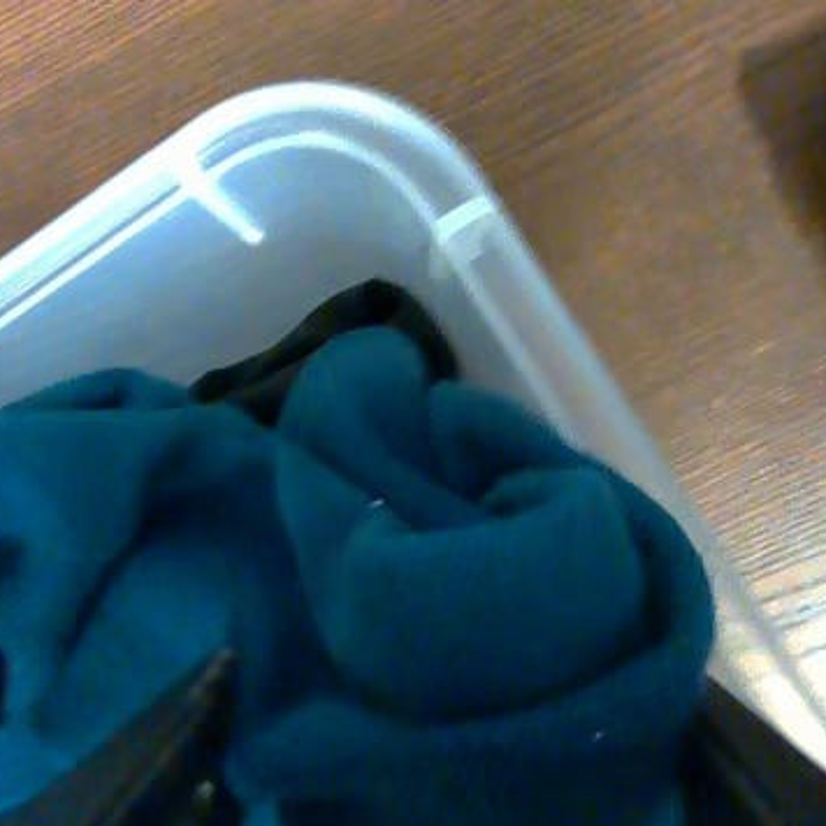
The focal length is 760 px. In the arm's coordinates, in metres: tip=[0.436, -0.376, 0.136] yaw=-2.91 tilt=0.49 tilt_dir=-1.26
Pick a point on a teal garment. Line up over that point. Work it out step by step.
Teal garment: at (444, 583)
Where the gripper would land: (442, 685)
Error right in the image ≈ 0.002 m
Error up in the image ≈ 0.016 m
Image right, in the arm's axes = (cos(yaw), sin(yaw)) = (cos(-2.91), sin(-2.91)) = (-0.973, -0.230)
Image up, in the arm's axes = (-sin(yaw), cos(yaw)) = (0.230, -0.973)
Move = error right * image right + error up * image up = 0.002 * (-0.973, -0.230) + 0.016 * (0.230, -0.973) = (0.002, -0.016) m
Goal = tip + move = (0.436, -0.376) + (0.002, -0.016) = (0.438, -0.392) m
Length of the move = sqrt(0.002^2 + (-0.016)^2) = 0.016 m
Lined up to begin with (within 0.02 m)? 0.016 < 0.02, so yes
